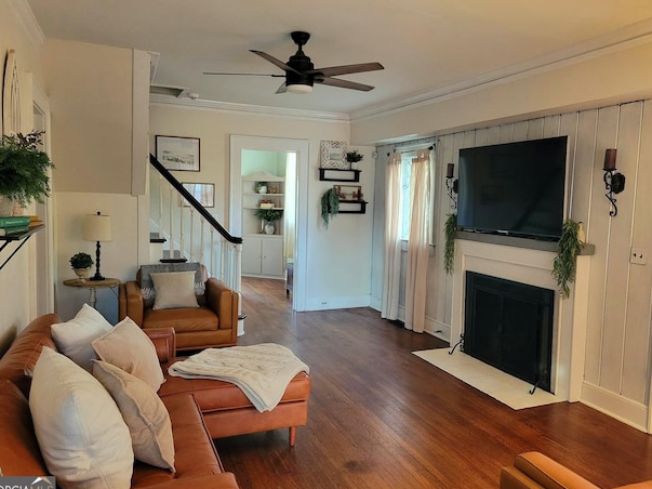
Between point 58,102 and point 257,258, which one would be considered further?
point 257,258

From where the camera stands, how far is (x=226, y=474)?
5.39 feet

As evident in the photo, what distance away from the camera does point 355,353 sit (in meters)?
4.82

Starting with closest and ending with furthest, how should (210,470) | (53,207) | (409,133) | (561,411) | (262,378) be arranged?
(210,470), (262,378), (561,411), (53,207), (409,133)

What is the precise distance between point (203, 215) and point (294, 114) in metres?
1.91

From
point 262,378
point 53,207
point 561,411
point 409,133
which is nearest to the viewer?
point 262,378

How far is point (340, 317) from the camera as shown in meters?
6.25

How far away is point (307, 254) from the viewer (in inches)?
257

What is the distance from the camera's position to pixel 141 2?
2.87 m

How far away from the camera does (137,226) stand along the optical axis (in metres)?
4.84

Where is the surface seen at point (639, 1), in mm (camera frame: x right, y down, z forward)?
(1702, -1317, 2650)

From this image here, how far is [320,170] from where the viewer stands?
21.1ft

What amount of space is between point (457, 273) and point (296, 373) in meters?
2.49

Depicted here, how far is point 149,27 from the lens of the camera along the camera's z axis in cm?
329

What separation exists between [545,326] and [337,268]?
323 centimetres

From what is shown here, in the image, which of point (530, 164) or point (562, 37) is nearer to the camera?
point (562, 37)

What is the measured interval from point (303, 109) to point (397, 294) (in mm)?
2627

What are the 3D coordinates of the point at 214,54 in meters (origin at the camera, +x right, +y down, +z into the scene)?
(-0.87, -1.49, 3.83)

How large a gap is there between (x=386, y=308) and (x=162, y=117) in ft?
11.7

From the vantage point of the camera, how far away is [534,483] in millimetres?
1610

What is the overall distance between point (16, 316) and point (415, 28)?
2.98m

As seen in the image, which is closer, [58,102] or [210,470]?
[210,470]

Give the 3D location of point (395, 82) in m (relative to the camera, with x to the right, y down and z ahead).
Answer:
(0.66, -1.53, 4.63)
